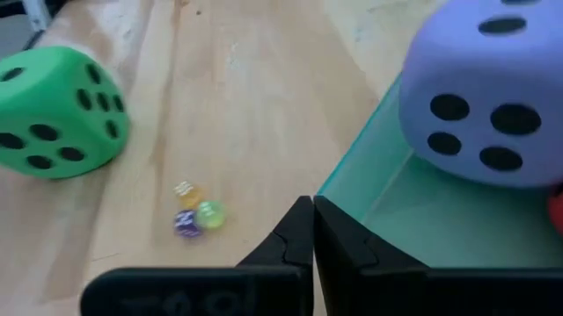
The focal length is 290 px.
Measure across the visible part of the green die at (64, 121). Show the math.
Physical size: about 10.5 cm
Opposite edges: (64, 46), (64, 178)
Size in the image = 178 - 46 = 132 px
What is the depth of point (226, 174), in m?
0.212
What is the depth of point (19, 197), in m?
0.234
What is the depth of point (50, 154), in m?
0.217
